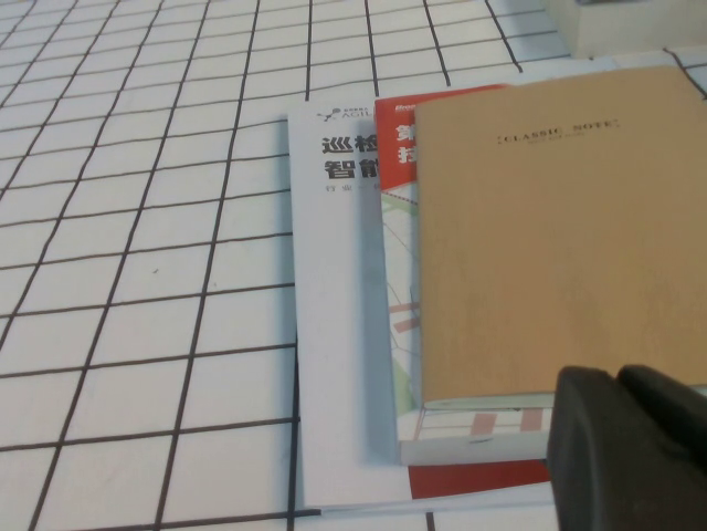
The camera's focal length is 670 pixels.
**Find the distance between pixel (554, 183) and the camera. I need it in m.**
Approximately 0.325 m

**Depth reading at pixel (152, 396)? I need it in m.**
Approximately 0.307 m

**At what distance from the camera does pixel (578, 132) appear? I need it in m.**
Approximately 0.353 m

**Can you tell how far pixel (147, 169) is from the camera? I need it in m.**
Approximately 0.447 m

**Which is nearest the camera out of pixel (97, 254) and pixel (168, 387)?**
Pixel (168, 387)

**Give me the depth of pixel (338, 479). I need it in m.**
Approximately 0.253 m

